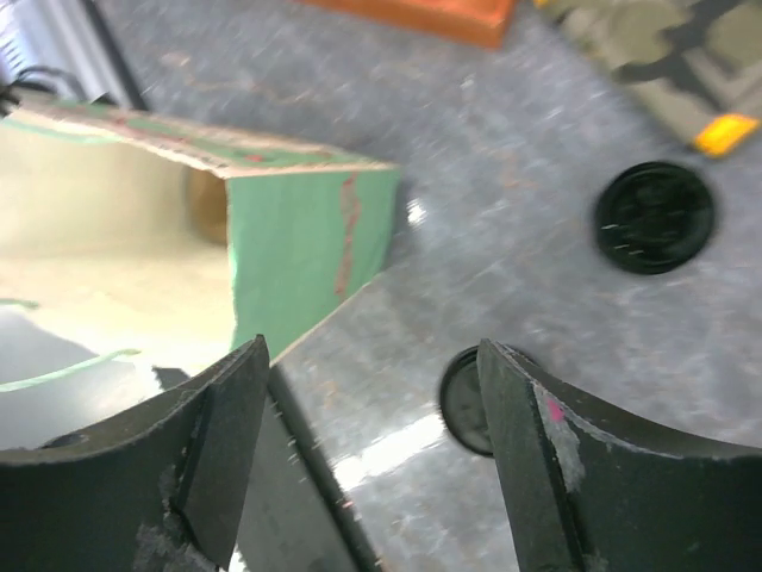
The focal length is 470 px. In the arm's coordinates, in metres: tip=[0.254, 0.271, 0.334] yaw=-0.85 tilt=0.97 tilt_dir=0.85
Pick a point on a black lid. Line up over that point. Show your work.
Black lid: pixel (657, 213)
Spot straight below the gripper: (439, 336)
Error right in the picture ≈ 0.189 m
Error up in the picture ≈ 0.102 m
Picture right, in the arm's axes = (cos(yaw), sin(yaw)) = (cos(-0.85), sin(-0.85)) = (0.660, -0.751)
Picture up, in the arm's axes = (-sin(yaw), cos(yaw)) = (0.751, 0.660)
Move = error right × picture right + error up × picture up = 0.189 × (0.660, -0.751) + 0.102 × (0.751, 0.660) = (0.201, -0.075) m
Goal = tip + move = (0.254, 0.271) + (0.201, -0.075) = (0.455, 0.196) m
Distance to move = √(0.201² + (-0.075)²) = 0.215 m
Lined up before moving (within 0.02 m)? 0.215 ≥ 0.02, so no
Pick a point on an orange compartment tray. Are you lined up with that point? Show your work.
Orange compartment tray: pixel (478, 23)
Spot straight below the gripper: (439, 336)
Error right in the picture ≈ 0.046 m
Error up in the picture ≈ 0.289 m
Picture right, in the arm's axes = (cos(yaw), sin(yaw)) = (cos(-0.85), sin(-0.85)) = (0.660, -0.751)
Picture up, in the arm's axes = (-sin(yaw), cos(yaw)) = (0.751, 0.660)
Move = error right × picture right + error up × picture up = 0.046 × (0.660, -0.751) + 0.289 × (0.751, 0.660) = (0.247, 0.156) m
Goal = tip + move = (0.254, 0.271) + (0.247, 0.156) = (0.501, 0.427) m
Distance to move = √(0.247² + 0.156²) = 0.292 m
Lined up (within 0.02 m)? 0.292 ≥ 0.02, so no
